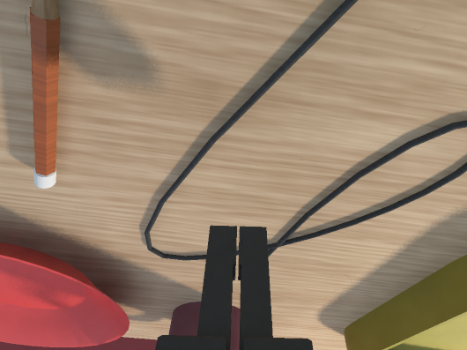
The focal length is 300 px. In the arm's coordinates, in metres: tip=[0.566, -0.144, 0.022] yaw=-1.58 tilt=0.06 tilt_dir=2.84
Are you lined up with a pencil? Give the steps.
Pencil: pixel (45, 72)
Going straight down, the gripper lands at: (240, 174)
Gap right in the image ≈ -0.072 m
Gap up in the image ≈ 0.058 m
Image right, in the arm's axes = (cos(yaw), sin(yaw)) = (cos(-1.58), sin(-1.58)) = (-0.009, -1.000)
Image up, in the arm's axes = (-sin(yaw), cos(yaw)) = (1.000, -0.009)
Move = gap right × image right + gap up × image up = -0.072 × (-0.009, -1.000) + 0.058 × (1.000, -0.009) = (0.059, 0.071) m
New position = tip + move = (0.566, -0.144) + (0.059, 0.071) = (0.625, -0.073) m
Length of the move = √(0.059² + 0.071²) = 0.092 m
Lined up (within 0.02 m)? 0.092 ≥ 0.02, so no
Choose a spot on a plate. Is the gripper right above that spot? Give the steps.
Plate: pixel (33, 299)
Going straight down, the gripper lands at: (240, 174)
Gap right in the image ≈ -0.175 m
Gap up in the image ≈ -0.163 m
Image right, in the arm's axes = (cos(yaw), sin(yaw)) = (cos(-1.58), sin(-1.58)) = (-0.009, -1.000)
Image up, in the arm's axes = (-sin(yaw), cos(yaw)) = (1.000, -0.009)
Move = gap right × image right + gap up × image up = -0.175 × (-0.009, -1.000) + (-0.163) × (1.000, -0.009) = (-0.161, 0.176) m
New position = tip + move = (0.566, -0.144) + (-0.161, 0.176) = (0.405, 0.032) m
Length of the move = √((-0.161)² + 0.176²) = 0.239 m
Lined up (within 0.02 m)? 0.239 ≥ 0.02, so no
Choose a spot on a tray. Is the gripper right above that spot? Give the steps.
Tray: pixel (450, 302)
Going straight down, the gripper lands at: (240, 174)
Gap right in the image ≈ 0.141 m
Gap up in the image ≈ -0.093 m
Image right, in the arm's axes = (cos(yaw), sin(yaw)) = (cos(-1.58), sin(-1.58)) = (-0.009, -1.000)
Image up, in the arm's axes = (-sin(yaw), cos(yaw)) = (1.000, -0.009)
Move = gap right × image right + gap up × image up = 0.141 × (-0.009, -1.000) + (-0.093) × (1.000, -0.009) = (-0.094, -0.140) m
New position = tip + move = (0.566, -0.144) + (-0.094, -0.140) = (0.472, -0.284) m
Length of the move = √((-0.094)² + (-0.140)²) = 0.169 m
Lined up (within 0.02 m)? 0.169 ≥ 0.02, so no
